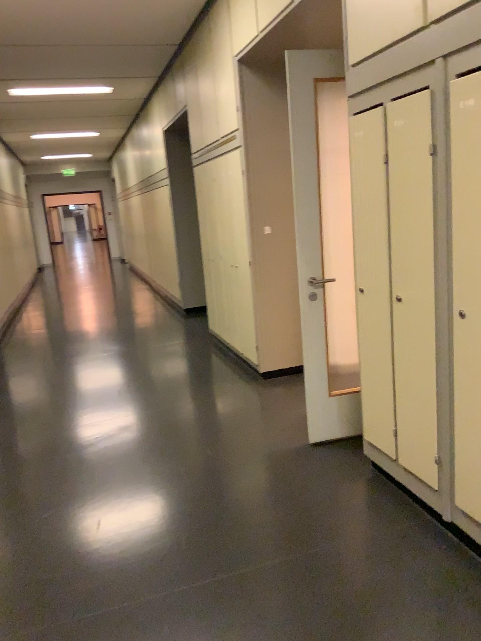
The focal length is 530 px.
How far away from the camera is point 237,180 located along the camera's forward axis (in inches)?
157

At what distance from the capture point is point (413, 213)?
2104mm

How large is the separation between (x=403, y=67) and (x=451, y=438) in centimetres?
143

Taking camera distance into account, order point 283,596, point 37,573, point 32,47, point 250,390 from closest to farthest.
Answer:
point 283,596, point 37,573, point 250,390, point 32,47

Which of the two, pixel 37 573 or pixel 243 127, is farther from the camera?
pixel 243 127

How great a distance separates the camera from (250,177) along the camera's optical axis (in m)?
4.00

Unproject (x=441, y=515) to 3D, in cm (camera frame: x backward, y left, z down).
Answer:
(-218, -83, 83)

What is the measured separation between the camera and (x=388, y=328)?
7.81 feet

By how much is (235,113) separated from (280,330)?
5.56ft

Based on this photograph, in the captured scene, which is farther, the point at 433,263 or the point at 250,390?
the point at 250,390

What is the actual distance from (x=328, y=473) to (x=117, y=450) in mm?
1294

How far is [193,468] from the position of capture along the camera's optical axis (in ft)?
9.73

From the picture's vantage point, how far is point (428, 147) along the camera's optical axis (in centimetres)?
190

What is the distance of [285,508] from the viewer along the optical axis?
2.51 meters

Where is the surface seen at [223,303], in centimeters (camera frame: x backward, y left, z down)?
(-484, 15, -10)

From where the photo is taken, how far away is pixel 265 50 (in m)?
3.60

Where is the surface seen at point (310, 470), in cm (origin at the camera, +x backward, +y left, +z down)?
(-284, -38, 84)

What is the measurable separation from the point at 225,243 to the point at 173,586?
9.54ft

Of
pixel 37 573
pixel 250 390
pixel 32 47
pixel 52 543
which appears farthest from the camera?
pixel 32 47

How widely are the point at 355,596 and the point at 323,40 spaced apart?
3.11 m

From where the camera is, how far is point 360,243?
2.47 metres

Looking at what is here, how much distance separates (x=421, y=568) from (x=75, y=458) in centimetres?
204

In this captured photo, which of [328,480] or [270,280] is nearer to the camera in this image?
[328,480]
